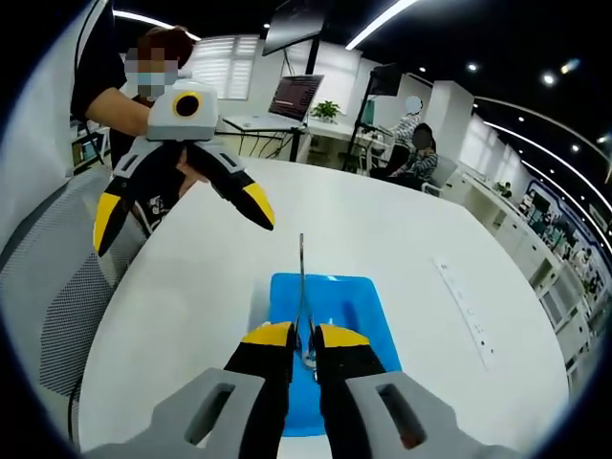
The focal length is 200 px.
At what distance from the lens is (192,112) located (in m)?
0.146

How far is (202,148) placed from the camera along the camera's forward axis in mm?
177

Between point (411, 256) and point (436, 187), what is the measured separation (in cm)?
184.7

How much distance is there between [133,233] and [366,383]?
36.9cm

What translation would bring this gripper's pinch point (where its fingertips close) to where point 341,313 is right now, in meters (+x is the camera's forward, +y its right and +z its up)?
(0.123, 0.041, -0.042)

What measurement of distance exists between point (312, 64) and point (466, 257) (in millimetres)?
965

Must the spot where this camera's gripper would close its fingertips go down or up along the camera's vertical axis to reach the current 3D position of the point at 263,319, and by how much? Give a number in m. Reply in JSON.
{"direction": "down", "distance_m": 0.041}

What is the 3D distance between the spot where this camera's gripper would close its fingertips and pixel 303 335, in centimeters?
10.2

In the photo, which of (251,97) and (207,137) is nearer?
(207,137)

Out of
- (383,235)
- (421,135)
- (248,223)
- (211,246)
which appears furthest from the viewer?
(421,135)

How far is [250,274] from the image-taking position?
0.271 meters

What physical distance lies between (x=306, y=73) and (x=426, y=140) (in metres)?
1.528

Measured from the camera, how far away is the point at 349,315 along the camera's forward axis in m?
0.247

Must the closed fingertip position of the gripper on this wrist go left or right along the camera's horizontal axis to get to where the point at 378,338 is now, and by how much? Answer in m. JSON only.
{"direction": "right", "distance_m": 0.074}

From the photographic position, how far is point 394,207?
579 millimetres

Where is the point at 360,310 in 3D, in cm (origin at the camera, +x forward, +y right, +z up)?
(23.7, 6.7, -9.7)

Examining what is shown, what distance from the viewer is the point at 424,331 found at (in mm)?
240

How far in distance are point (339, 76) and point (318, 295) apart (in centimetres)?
452.3

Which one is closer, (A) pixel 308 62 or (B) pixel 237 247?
(B) pixel 237 247

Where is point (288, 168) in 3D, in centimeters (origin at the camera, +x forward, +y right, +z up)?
(64.4, -6.2, 21.5)

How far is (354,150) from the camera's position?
2.128 meters

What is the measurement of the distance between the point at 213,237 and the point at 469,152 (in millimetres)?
5483

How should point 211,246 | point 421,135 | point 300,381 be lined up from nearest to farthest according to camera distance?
point 300,381 < point 211,246 < point 421,135

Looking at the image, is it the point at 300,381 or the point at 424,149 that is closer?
the point at 300,381

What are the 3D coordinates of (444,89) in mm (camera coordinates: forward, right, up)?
(2541, 2736, 2880)

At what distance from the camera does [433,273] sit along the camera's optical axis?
1.166 feet

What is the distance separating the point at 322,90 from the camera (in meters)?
3.399
